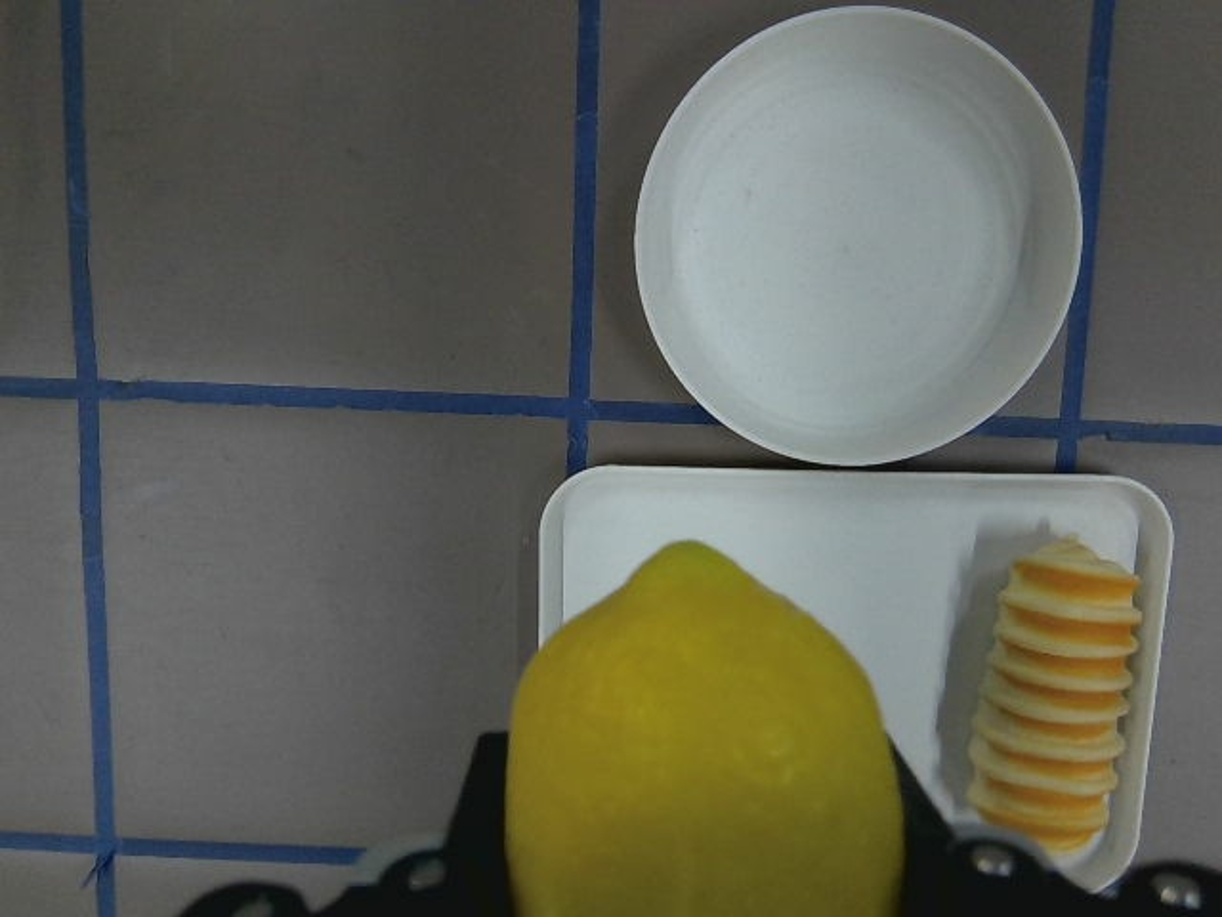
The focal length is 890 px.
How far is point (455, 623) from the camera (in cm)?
44.7
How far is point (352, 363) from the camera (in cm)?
42.9
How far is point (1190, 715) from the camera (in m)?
0.45
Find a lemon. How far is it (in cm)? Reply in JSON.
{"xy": [701, 768], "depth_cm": 11.6}
